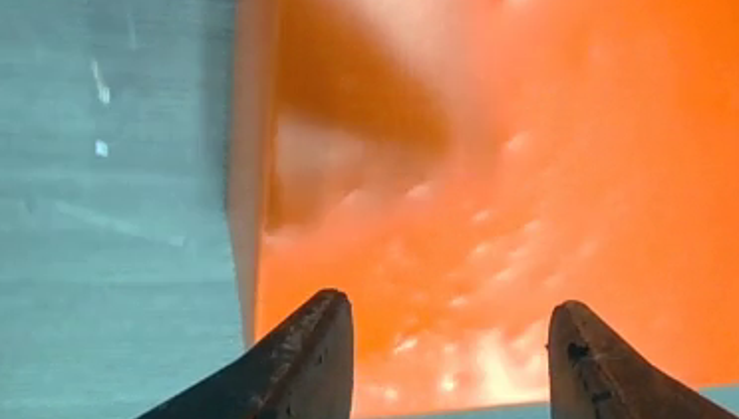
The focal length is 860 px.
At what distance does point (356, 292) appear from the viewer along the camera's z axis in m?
0.168

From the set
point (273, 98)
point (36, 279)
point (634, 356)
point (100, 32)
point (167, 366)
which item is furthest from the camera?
point (167, 366)

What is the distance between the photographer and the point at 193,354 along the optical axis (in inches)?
10.25

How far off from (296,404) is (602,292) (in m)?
0.101

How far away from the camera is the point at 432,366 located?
18.1 cm

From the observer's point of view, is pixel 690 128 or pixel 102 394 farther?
pixel 102 394

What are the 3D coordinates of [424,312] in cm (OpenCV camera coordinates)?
(1.1, 2.1, 17.4)

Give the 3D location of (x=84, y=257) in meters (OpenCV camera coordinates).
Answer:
(-0.074, 0.013, 0.236)

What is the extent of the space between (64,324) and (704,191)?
0.173 metres

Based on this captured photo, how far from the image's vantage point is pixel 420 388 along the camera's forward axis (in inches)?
7.22

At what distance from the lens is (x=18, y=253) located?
9.13 inches

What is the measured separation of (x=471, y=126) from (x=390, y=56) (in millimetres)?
21

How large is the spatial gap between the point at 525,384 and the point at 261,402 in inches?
4.23

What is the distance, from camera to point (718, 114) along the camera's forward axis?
166 millimetres

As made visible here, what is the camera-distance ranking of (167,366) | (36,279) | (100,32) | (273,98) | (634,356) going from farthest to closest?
(167,366)
(36,279)
(100,32)
(273,98)
(634,356)

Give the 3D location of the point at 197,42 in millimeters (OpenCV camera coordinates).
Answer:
(-40, -40, 211)

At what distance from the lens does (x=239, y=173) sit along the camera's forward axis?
19.4cm

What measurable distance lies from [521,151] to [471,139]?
11mm

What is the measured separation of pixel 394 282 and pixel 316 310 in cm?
3.7

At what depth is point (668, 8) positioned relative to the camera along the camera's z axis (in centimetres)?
15.1

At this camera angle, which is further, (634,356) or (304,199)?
(304,199)

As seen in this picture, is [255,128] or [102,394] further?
[102,394]

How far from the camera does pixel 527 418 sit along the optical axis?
0.306 metres
